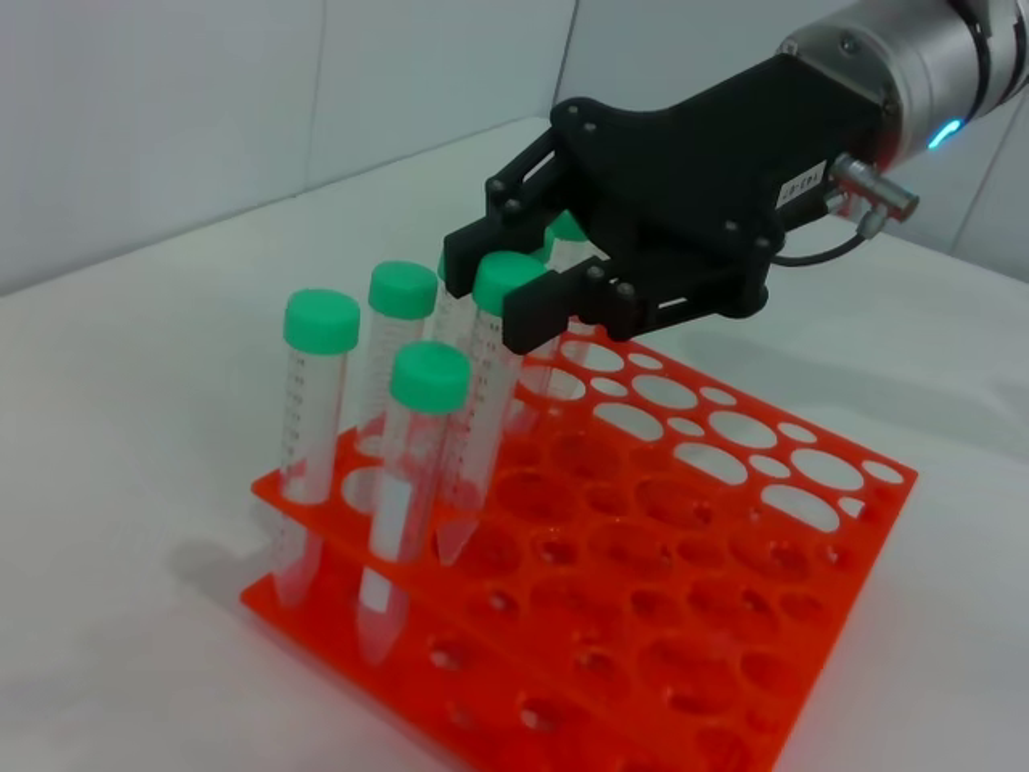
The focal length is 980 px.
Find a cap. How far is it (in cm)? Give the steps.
Position in the image: (323, 317)
Endpoints: (285, 322), (359, 322)
Span in pixels = 359 − 285 = 74 px
Actual span ≈ 2.0 cm
Depth = focal length × actual span ÷ span in pixels = 980 × 2.0 ÷ 74 = 26.5 cm
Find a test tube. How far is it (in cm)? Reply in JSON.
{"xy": [430, 378], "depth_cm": 25.0}
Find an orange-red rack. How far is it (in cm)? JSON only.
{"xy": [637, 615], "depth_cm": 29.0}
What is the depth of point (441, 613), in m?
0.271
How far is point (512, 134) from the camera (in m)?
0.873
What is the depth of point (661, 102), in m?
0.929
